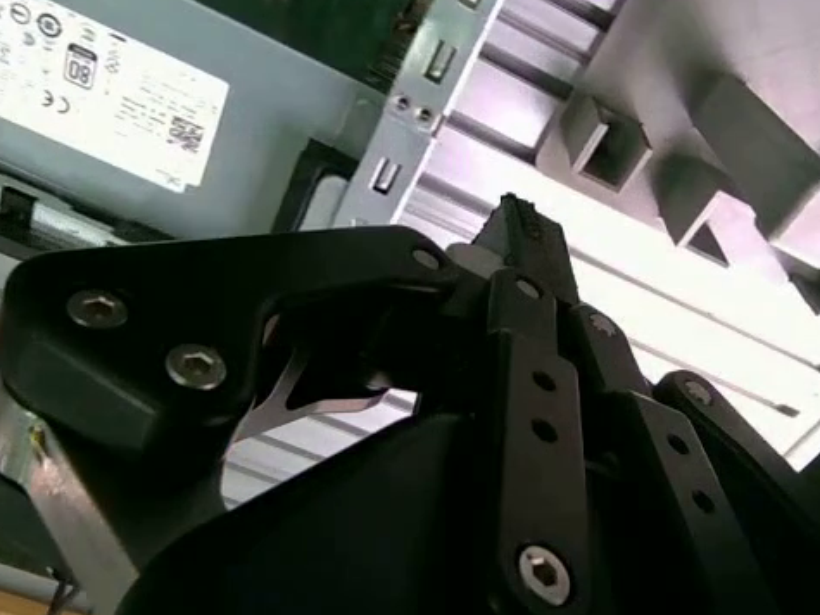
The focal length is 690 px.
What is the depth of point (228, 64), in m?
0.201
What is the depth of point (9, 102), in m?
0.209
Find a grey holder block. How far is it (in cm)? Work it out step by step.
Position in the image: (812, 215)
Opposite edges: (747, 202), (804, 142)
Span in pixels = √((804 − 747)² + (202 − 142)²) = 83 px
Actual span ≈ 3.0 cm
Distance = focal length × actual span ÷ span in pixels = 690 × 3.0 ÷ 83 = 24.9 cm
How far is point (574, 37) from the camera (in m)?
0.343
